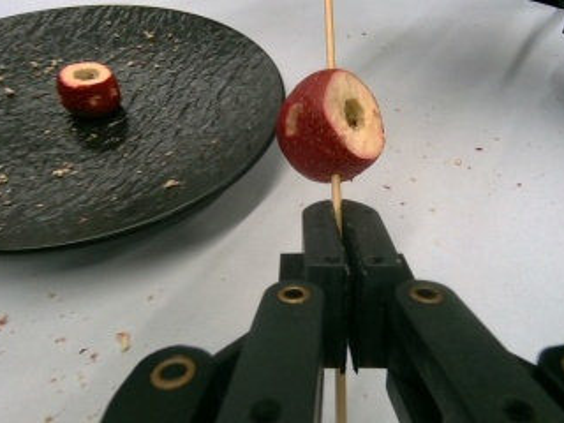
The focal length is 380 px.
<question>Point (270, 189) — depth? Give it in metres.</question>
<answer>0.195 m</answer>
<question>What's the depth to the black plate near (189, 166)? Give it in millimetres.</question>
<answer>182 mm</answer>
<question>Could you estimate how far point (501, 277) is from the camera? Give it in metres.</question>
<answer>0.166 m</answer>
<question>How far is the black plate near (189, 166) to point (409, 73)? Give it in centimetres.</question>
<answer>18.6 cm</answer>
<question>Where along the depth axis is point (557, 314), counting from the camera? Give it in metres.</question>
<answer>0.155 m</answer>
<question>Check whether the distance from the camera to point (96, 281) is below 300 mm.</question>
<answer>yes</answer>
